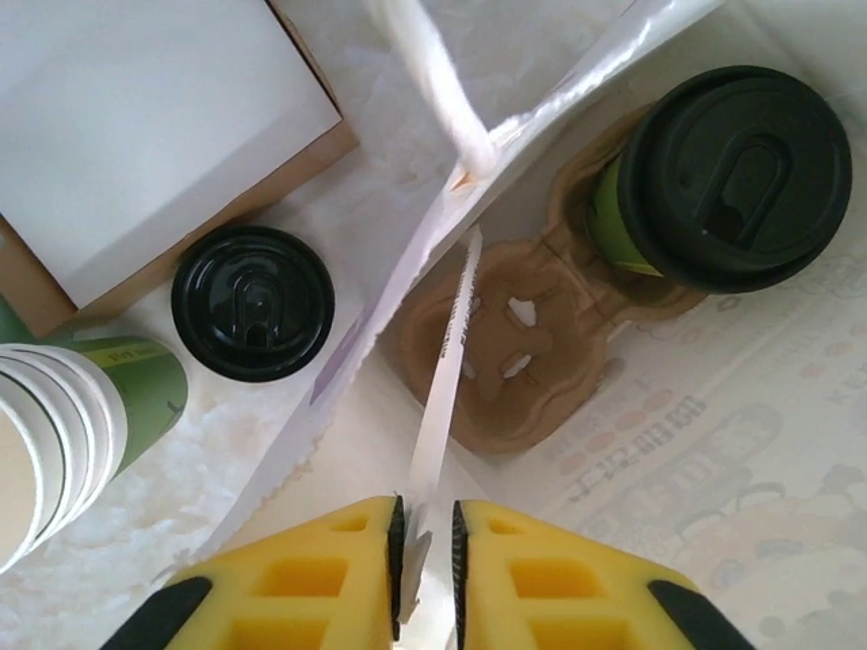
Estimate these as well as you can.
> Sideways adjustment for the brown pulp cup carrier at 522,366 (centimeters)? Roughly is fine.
6 cm to the right to line up with the brown pulp cup carrier at 522,366.
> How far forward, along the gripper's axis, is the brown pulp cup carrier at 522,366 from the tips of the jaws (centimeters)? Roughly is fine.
22 cm forward.
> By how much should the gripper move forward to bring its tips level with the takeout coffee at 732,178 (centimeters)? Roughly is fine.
Roughly 14 cm.
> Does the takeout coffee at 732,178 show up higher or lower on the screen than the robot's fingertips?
The takeout coffee at 732,178 is higher in the image.
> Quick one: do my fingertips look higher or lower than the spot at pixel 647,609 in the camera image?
The fingertips are higher in the camera image.
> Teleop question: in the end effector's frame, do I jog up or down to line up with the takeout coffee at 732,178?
In gripper coordinates, the vertical direction toward the takeout coffee at 732,178 is up.
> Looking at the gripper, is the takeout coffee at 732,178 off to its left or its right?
My answer: right.
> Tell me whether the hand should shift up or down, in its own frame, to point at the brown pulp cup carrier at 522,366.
To aim directly at the brown pulp cup carrier at 522,366, the end effector must shift, in its own frame, down.
